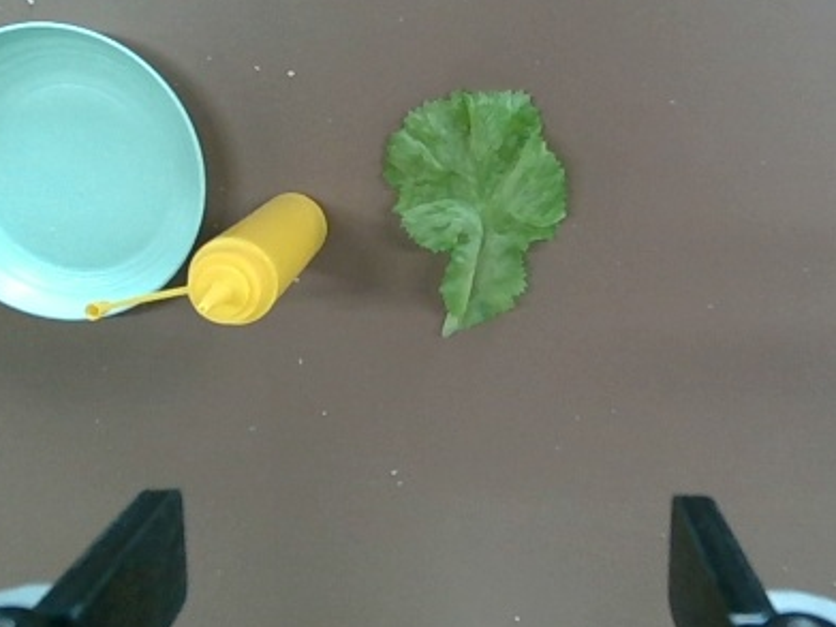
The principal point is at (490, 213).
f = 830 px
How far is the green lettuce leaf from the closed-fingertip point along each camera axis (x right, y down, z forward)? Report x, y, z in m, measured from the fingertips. [-0.001, -0.087, 0.383]
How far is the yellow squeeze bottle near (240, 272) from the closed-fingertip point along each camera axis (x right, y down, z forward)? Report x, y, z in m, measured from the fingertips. [-0.116, -0.030, 0.256]
